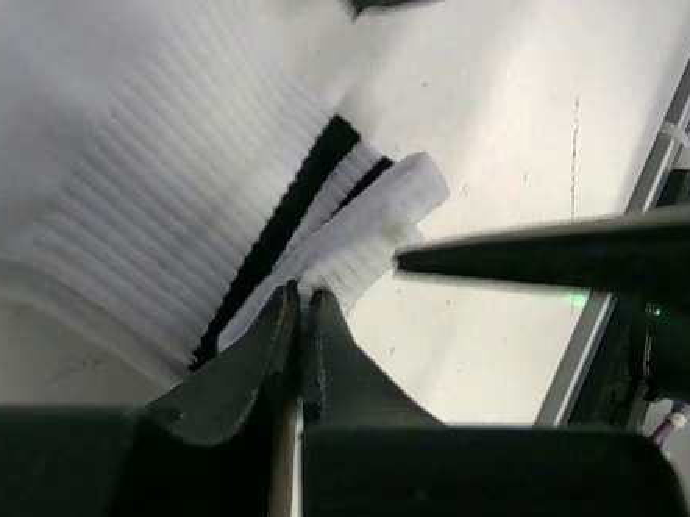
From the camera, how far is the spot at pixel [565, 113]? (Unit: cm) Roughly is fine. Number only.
27

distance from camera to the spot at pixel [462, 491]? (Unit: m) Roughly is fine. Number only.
0.03

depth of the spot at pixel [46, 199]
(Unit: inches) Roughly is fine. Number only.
5

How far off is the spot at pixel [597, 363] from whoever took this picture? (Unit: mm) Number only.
311

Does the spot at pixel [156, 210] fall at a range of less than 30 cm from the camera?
yep

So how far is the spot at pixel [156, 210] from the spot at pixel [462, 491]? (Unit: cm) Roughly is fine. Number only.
11

